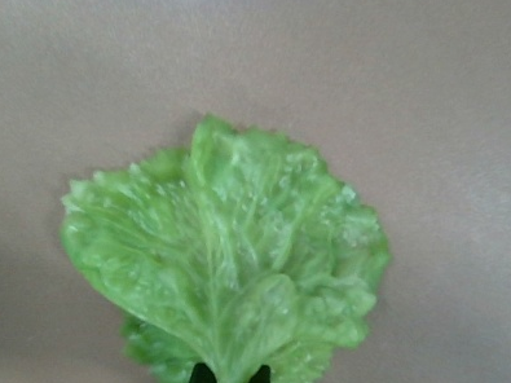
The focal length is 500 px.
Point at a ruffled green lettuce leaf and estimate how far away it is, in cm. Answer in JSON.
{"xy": [225, 263], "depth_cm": 15.5}
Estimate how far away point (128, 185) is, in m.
0.157
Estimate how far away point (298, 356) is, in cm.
16.9
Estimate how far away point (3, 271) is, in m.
0.169
